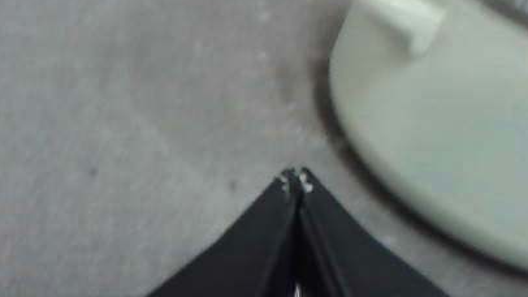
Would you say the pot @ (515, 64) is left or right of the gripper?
right
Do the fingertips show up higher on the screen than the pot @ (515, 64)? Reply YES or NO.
NO
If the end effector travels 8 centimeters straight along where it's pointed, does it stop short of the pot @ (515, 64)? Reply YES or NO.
YES
